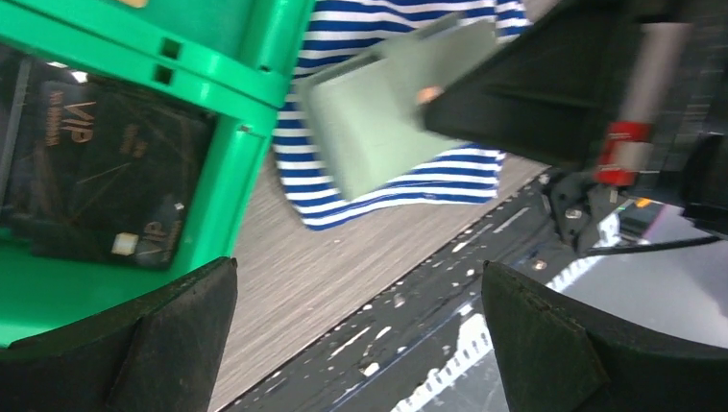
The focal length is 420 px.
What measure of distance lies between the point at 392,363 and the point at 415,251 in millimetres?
98

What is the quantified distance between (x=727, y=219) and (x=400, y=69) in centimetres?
25.6

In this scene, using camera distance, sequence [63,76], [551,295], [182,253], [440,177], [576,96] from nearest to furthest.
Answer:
1. [551,295]
2. [576,96]
3. [63,76]
4. [182,253]
5. [440,177]

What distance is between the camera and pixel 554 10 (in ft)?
0.497

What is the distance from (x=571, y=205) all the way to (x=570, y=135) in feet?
0.780

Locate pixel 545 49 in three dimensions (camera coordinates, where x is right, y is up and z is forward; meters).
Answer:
(0.069, 0.060, 0.158)

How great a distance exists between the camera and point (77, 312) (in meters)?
0.179

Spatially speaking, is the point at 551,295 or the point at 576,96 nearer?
the point at 551,295

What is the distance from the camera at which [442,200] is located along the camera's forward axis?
0.298 meters

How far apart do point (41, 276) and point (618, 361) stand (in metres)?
0.229

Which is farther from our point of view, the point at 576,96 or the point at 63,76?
the point at 63,76

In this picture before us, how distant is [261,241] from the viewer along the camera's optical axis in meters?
0.266

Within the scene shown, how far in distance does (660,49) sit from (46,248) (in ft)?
0.873

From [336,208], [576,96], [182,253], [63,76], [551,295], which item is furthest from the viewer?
[336,208]

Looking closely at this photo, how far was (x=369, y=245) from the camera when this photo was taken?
300mm

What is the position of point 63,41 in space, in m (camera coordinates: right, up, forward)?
(-0.101, 0.055, 0.139)

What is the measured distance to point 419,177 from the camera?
0.945ft

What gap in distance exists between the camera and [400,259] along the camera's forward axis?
31.5 cm

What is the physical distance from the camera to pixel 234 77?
172 millimetres

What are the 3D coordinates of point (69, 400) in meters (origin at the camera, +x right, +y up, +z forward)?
(-0.046, -0.031, 0.064)

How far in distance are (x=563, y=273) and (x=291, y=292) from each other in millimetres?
263

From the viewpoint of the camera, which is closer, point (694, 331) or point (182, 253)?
point (182, 253)

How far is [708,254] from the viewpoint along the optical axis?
19.38 inches
